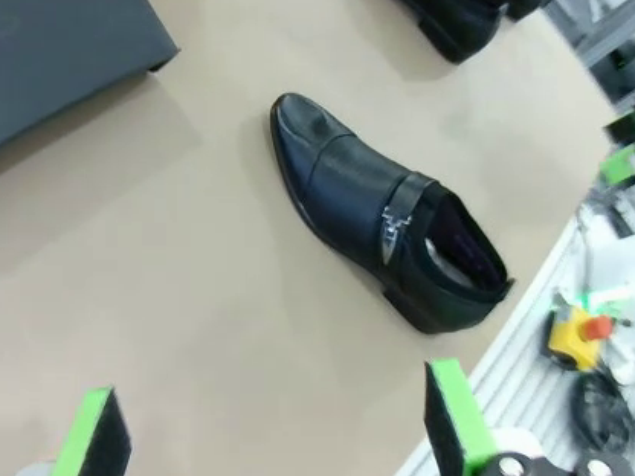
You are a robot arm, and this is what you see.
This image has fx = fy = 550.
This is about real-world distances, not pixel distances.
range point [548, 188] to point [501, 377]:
0.272 m
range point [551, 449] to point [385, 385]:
0.442 m
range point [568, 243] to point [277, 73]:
0.618 m
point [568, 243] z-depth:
0.899 m
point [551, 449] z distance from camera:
0.755 m
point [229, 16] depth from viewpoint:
0.545 m
